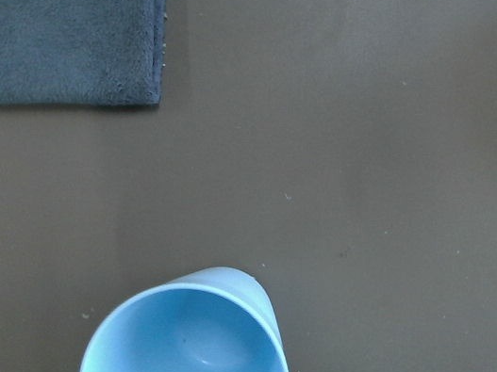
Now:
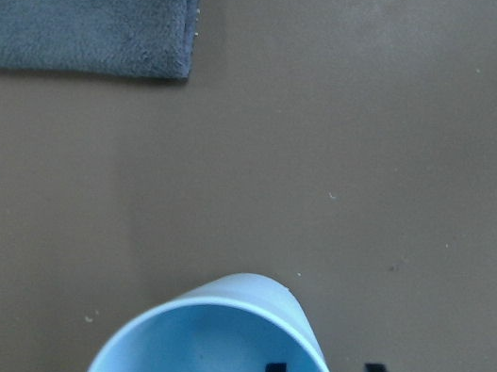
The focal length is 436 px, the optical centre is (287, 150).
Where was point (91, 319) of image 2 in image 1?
[87, 316]
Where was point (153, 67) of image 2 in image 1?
[127, 96]
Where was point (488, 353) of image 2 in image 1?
[426, 320]
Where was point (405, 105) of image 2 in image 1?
[345, 116]
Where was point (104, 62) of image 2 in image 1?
[85, 95]
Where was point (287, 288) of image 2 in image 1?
[253, 277]
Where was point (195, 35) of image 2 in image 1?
[163, 66]
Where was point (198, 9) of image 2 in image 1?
[164, 44]
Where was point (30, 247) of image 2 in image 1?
[31, 257]
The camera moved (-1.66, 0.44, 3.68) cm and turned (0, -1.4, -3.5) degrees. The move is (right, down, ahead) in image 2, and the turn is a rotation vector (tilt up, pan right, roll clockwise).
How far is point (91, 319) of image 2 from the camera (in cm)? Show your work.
Same point in image 1: (87, 316)
Lens distortion: small
With the camera's turn undone = (87, 316) rotated by (0, 1.4, 3.5) degrees = (90, 302)
Disparity in y = 302 − 319 = -17 px
Pixels from centre = 302 − 150 = 152 px
Depth = (focal length × move down − pixels from centre × move ahead) / disparity = (436 × 0.44 − 152 × 3.68) / (-17) = (191.84 − 559.36) / (-17) = -367.52 / (-17) = 21.6 cm
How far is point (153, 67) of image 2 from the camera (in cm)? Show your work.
Same point in image 1: (127, 96)
Lens distortion: small
With the camera's turn undone = (127, 96) rotated by (0, 1.4, 3.5) degrees = (143, 87)
Disparity in y = 87 − 67 = 20 px
Pixels from centre = 87 − 150 = -63 px
Depth = (focal length × move down − pixels from centre × move ahead) / disparity = (436 × 0.44 − (-63) × 3.68) / 20 = (191.84 − (-231.84)) / 20 = 423.68 / 20 = 21.2 cm
